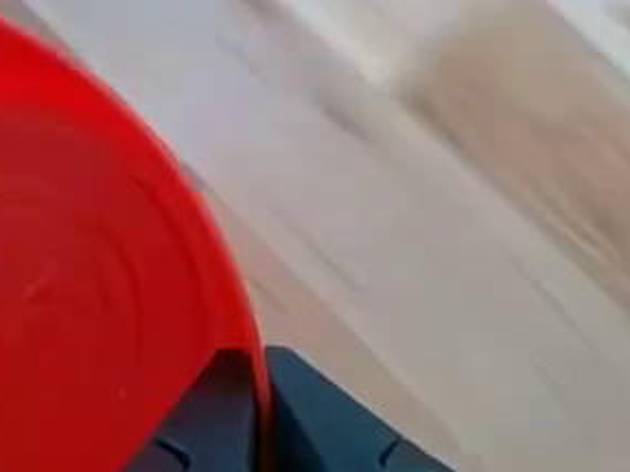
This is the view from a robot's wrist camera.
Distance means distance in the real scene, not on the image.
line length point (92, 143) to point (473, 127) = 8.8cm
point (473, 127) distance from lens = 16.9cm
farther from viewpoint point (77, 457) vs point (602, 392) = point (602, 392)
